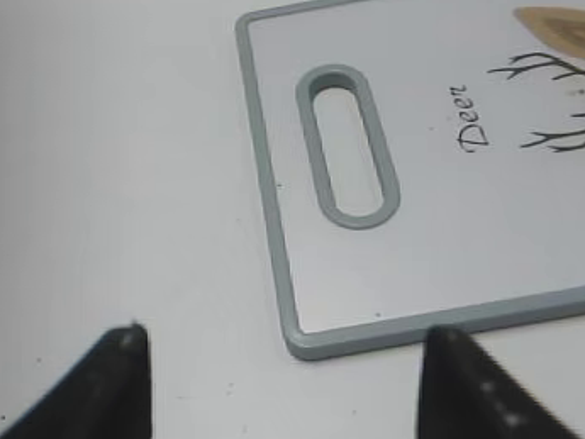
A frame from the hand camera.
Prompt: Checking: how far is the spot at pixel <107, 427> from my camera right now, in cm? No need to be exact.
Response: Around 10 cm

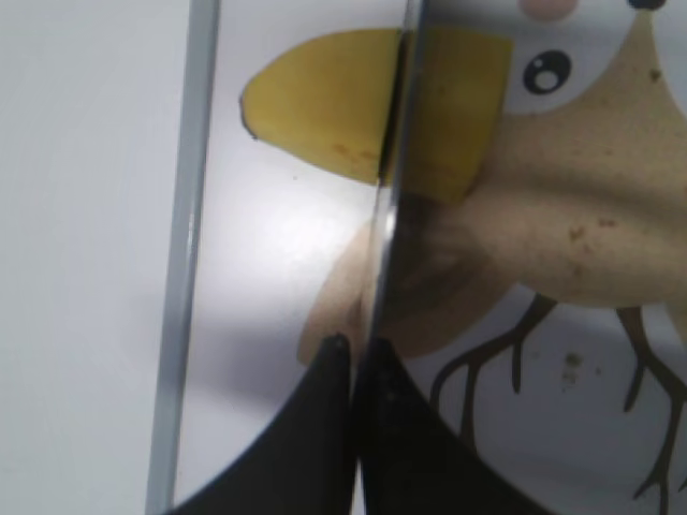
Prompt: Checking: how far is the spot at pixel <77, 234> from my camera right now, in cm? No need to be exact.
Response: Around 15 cm

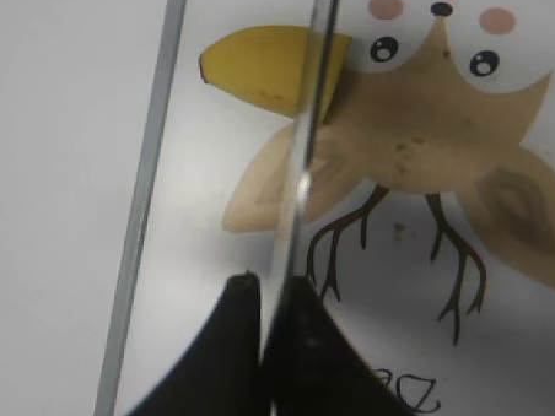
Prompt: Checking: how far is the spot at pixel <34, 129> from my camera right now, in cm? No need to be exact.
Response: Around 25 cm

